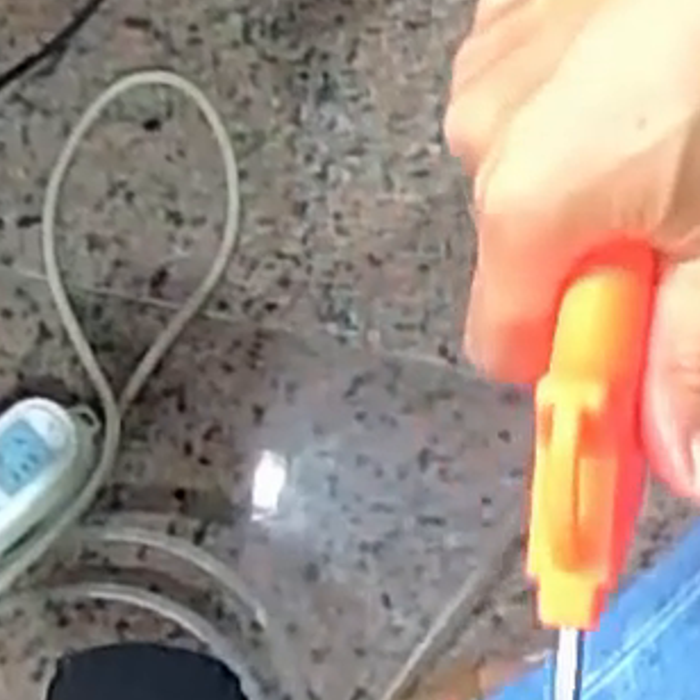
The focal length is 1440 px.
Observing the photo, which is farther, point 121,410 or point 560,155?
point 121,410

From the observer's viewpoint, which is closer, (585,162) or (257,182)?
(585,162)

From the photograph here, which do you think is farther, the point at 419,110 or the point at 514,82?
the point at 419,110

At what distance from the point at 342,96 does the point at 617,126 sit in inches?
23.04

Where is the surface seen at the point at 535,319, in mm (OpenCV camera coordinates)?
(39, -6, 305)

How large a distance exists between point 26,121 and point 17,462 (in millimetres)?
219

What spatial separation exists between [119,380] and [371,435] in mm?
145

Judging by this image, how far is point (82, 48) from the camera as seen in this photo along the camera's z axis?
2.854 ft

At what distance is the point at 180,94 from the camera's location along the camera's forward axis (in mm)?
858

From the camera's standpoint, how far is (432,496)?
78.0cm

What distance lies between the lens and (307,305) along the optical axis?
817 mm

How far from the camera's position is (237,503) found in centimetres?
78.7

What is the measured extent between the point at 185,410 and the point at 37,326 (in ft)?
0.33

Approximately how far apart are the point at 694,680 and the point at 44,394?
1.617 feet

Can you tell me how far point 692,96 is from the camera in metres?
0.28

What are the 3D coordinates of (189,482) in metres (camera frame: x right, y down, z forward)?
(-0.088, 0.073, 0.791)

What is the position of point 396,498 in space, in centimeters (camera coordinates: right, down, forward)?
(2.5, 8.1, 78.2)

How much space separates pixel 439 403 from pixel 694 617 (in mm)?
397

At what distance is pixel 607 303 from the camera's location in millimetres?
290

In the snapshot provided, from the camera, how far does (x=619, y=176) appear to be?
27.9 cm

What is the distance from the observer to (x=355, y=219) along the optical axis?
0.83m
